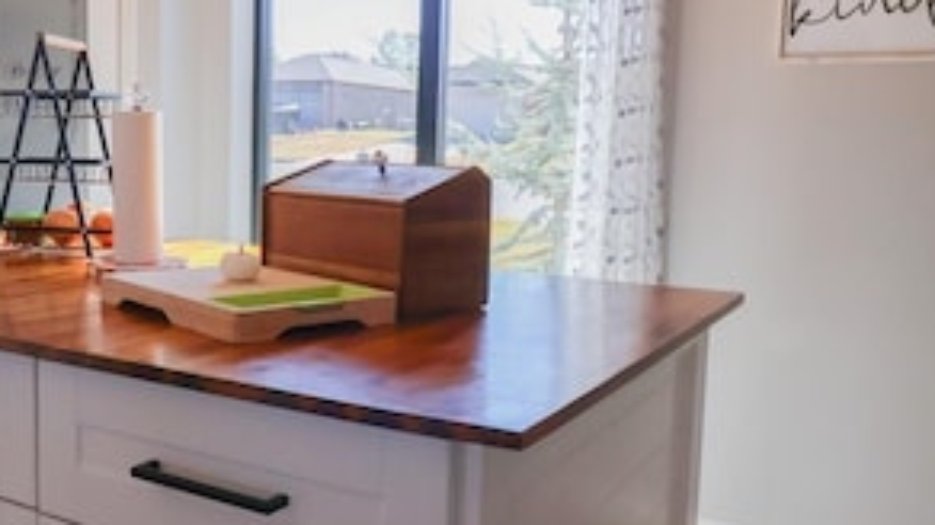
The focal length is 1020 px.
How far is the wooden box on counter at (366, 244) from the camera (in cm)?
153.0
